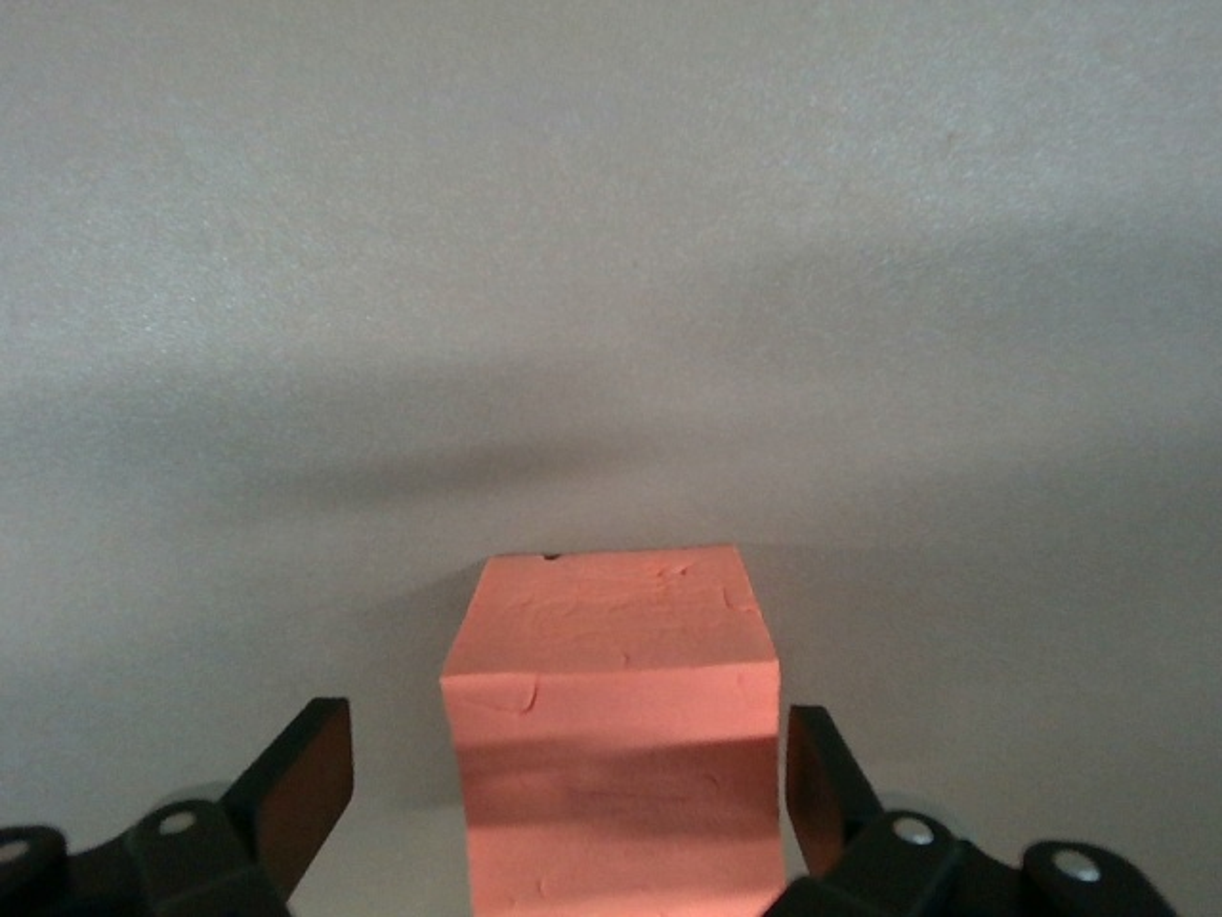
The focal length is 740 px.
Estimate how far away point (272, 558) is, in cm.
18.5
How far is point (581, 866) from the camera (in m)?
0.138
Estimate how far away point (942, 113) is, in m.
0.157
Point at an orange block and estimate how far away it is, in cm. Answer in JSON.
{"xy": [613, 679], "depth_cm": 12.9}
